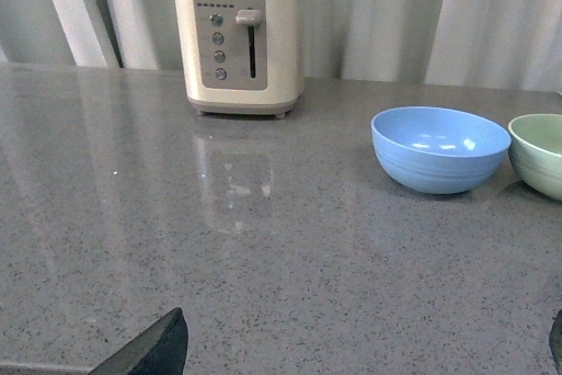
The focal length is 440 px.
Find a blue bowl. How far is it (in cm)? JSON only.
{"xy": [442, 161], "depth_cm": 36.9}
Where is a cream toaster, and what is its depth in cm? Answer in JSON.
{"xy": [238, 12], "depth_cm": 49.7}
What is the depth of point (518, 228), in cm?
37.9
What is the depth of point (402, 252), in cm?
34.1
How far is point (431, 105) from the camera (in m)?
0.686
